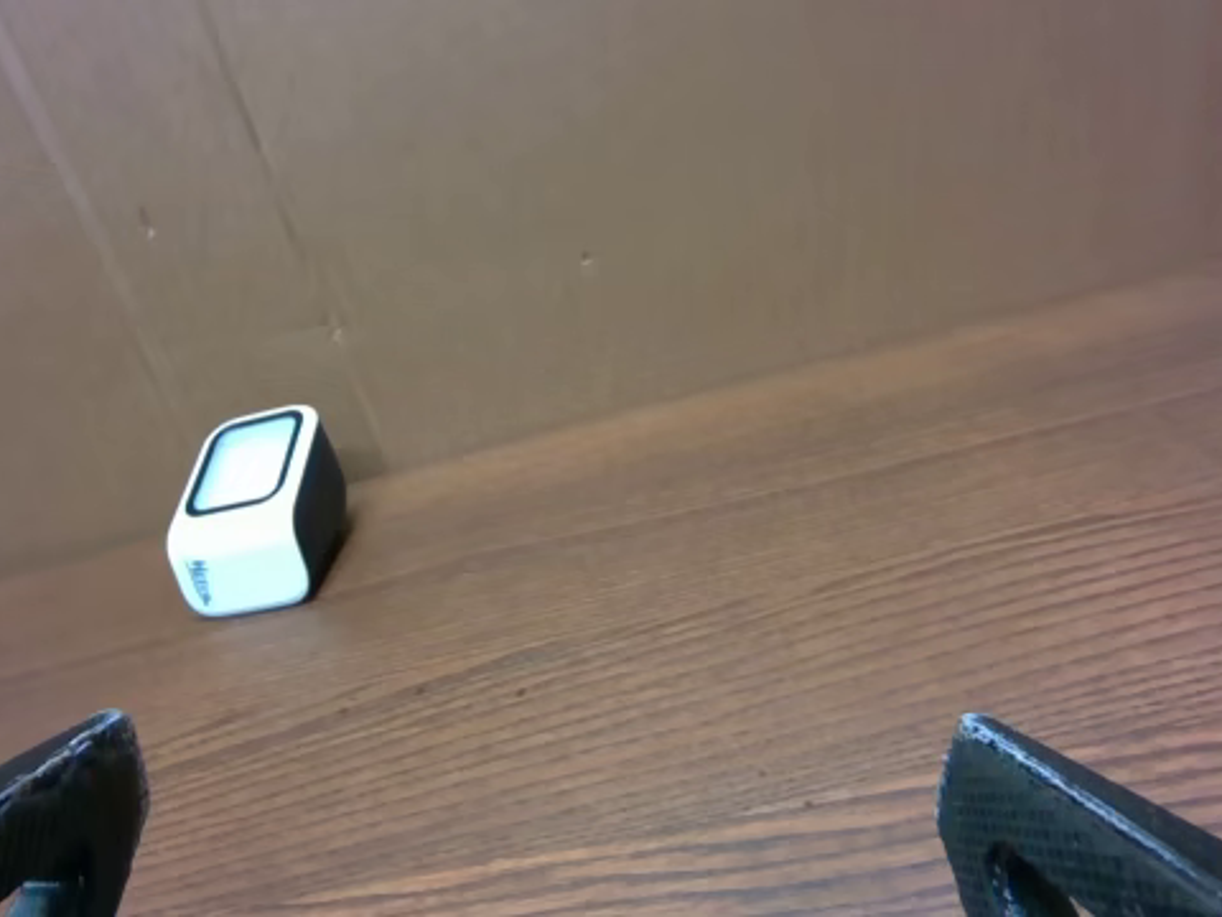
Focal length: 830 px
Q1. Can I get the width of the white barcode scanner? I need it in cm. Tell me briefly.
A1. The span of the white barcode scanner from edge to edge is 11.5 cm.

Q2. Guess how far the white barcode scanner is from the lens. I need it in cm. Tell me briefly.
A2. The depth of the white barcode scanner is 49.8 cm.

